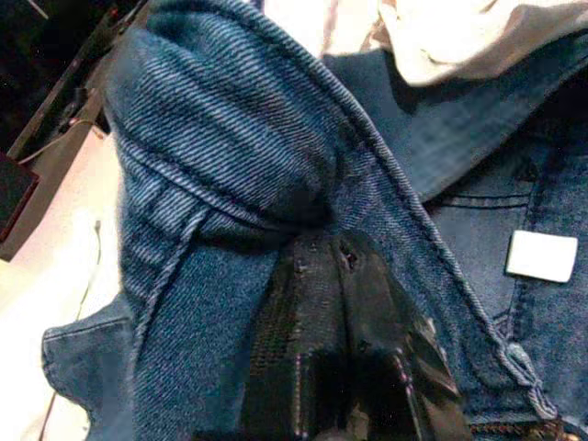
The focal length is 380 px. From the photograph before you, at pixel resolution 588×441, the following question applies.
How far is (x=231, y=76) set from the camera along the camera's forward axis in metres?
0.072

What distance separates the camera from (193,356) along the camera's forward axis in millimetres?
79

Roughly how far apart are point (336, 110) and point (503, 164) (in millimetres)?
150

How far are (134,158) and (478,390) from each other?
0.099m

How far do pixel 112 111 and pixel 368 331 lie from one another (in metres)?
0.065

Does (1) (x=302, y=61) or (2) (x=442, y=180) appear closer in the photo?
(1) (x=302, y=61)

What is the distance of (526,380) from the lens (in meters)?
0.092

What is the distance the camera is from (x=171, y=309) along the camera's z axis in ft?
0.249

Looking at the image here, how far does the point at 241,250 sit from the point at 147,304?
22 mm

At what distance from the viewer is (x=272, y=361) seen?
0.060 metres

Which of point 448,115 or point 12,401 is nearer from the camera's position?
point 448,115

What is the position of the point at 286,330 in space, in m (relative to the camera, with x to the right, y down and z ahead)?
(-0.002, 0.018, 0.063)

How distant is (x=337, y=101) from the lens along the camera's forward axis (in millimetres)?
84

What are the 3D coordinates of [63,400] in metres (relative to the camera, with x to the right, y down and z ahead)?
(-0.198, 0.149, 0.312)

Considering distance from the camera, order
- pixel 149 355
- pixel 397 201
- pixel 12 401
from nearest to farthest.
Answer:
pixel 149 355 → pixel 397 201 → pixel 12 401

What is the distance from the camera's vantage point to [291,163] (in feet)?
0.267

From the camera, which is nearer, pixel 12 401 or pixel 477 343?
pixel 477 343

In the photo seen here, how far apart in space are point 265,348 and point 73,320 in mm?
393

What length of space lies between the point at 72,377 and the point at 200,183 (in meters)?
0.255

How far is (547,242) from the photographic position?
0.169m

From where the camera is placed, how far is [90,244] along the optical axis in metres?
0.434

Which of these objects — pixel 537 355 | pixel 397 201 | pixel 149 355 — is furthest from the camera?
pixel 537 355

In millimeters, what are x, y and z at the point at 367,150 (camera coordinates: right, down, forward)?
(16, -18, 93)
